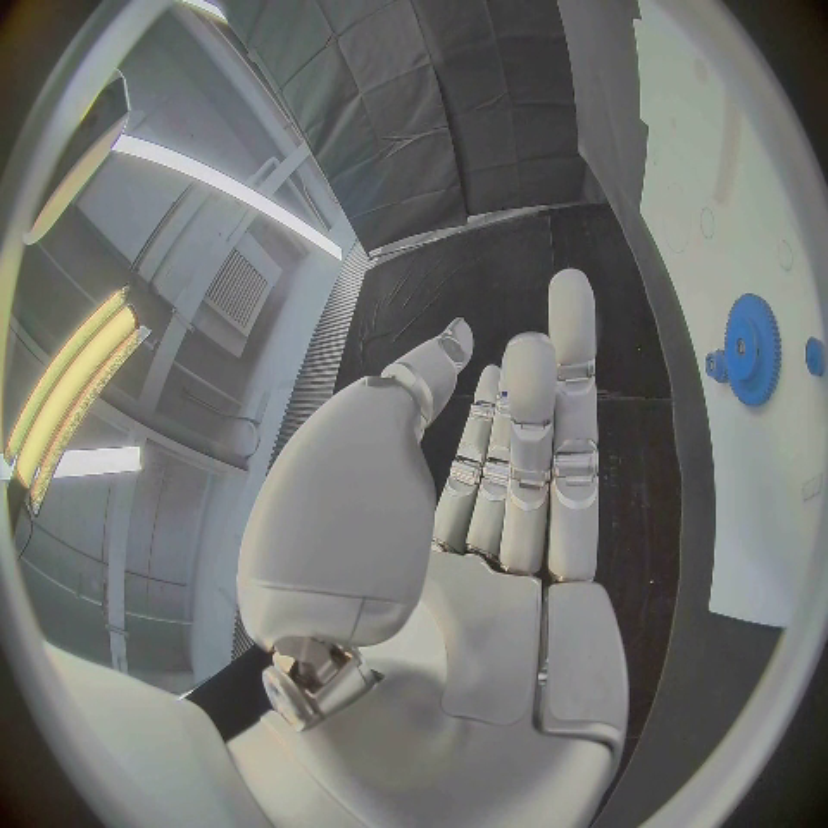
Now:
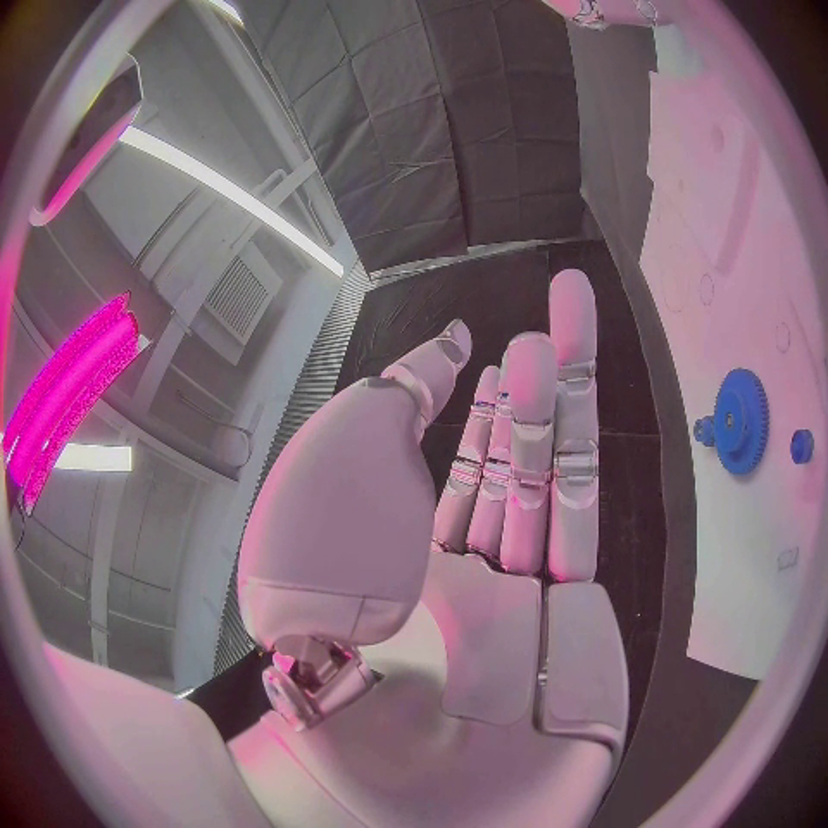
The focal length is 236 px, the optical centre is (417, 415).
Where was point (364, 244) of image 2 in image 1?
[362, 222]
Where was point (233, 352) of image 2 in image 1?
[236, 344]
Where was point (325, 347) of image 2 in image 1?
[327, 330]
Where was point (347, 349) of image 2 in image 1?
[349, 330]
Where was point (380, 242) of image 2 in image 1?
[377, 218]
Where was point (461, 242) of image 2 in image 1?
[460, 212]
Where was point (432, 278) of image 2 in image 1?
[432, 251]
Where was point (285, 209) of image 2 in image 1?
[280, 196]
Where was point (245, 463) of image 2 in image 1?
[254, 452]
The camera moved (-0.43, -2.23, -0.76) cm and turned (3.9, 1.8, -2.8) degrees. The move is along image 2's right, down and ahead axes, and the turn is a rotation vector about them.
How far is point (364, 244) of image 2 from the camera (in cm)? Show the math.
Match in image 1: (362, 222)
Lens distortion: too large to triangulate
Estimated depth ≈ 118.2 cm
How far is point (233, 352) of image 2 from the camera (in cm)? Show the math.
Match in image 1: (236, 344)
Lens distortion: too large to triangulate
Estimated depth ≈ 164.6 cm
